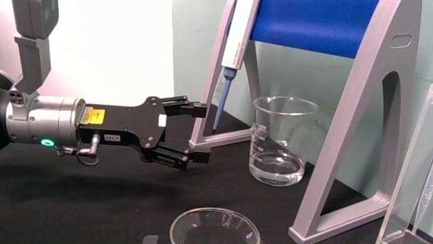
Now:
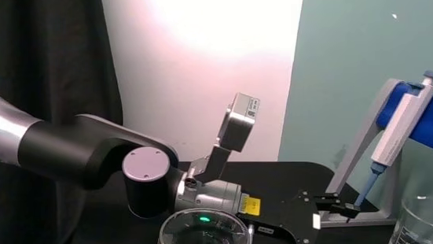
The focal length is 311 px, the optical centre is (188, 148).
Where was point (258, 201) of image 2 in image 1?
[102, 111]
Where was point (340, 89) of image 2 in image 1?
[210, 23]
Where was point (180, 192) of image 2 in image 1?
[10, 112]
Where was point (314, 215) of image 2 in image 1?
[160, 115]
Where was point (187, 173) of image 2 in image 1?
[11, 87]
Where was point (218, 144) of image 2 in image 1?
[19, 35]
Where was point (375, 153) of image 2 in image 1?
[223, 59]
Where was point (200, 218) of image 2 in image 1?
moved
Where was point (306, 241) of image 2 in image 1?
[150, 138]
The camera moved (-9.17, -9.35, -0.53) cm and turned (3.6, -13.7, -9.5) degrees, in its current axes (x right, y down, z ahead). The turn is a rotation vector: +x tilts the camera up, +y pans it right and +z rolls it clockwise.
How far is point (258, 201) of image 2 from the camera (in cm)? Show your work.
In image 1: (102, 111)
Lens distortion: small
Corrected for the turn = (102, 111) rotated by (-3.6, 13.7, 9.5) degrees = (184, 125)
Shift in y = 125 - 201 = -76 px
Pixels from centre = 125 - 148 = -23 px
Depth = (focal length * move down - pixels from centre * move ahead) / shift = (311 * (-9.35) - (-23) * (-0.53)) / (-76) = (-2907.85 - 12.19) / (-76) = -2920.04 / (-76) = 38.4 cm
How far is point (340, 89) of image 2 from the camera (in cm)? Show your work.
In image 1: (210, 23)
Lens distortion: small
Corrected for the turn = (210, 23) rotated by (-3.6, 13.7, 9.5) degrees = (306, 51)
Shift in y = 51 - 89 = -38 px
Pixels from centre = 51 - 148 = -97 px
Depth = (focal length * move down - pixels from centre * move ahead) / shift = (311 * (-9.35) - (-97) * (-0.53)) / (-38) = (-2907.85 - 51.41) / (-38) = -2959.26 / (-38) = 77.9 cm
